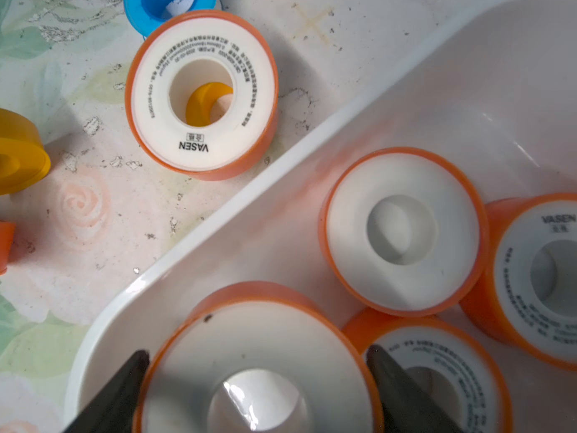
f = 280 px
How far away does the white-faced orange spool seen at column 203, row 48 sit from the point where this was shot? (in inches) Around 5.3 inches.
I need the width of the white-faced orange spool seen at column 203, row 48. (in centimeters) About 7.3 centimeters, judging by the image.
